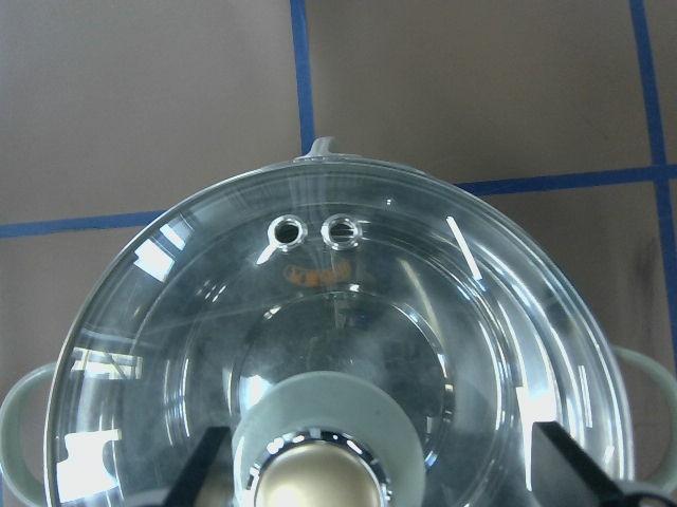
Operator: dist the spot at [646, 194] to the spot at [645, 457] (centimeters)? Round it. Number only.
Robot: 18
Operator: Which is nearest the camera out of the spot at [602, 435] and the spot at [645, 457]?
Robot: spot at [602, 435]
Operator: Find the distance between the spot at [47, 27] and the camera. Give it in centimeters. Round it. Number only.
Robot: 36
